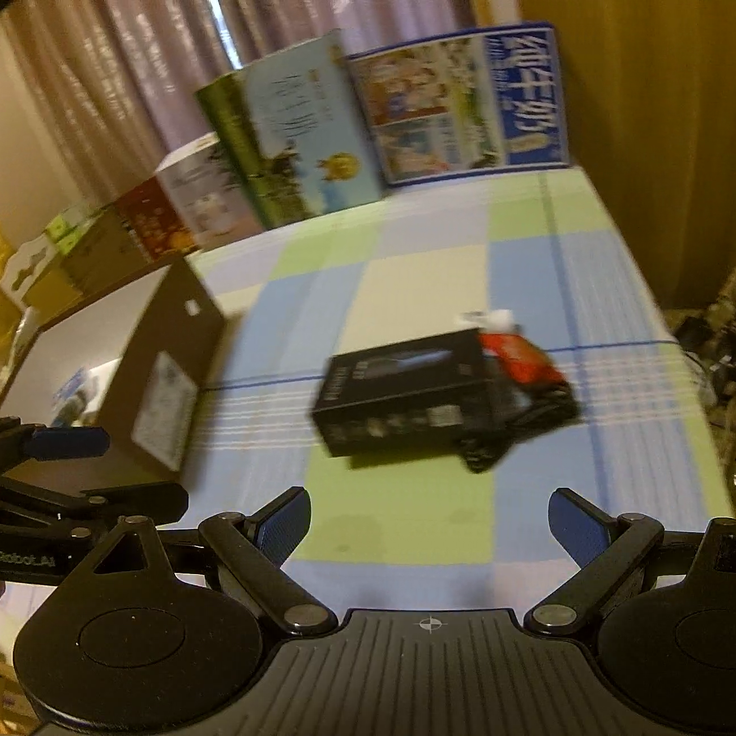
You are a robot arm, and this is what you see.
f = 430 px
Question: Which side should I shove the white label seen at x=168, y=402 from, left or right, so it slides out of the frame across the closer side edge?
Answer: Right

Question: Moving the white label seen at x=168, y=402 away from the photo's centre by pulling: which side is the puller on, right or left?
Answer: Left

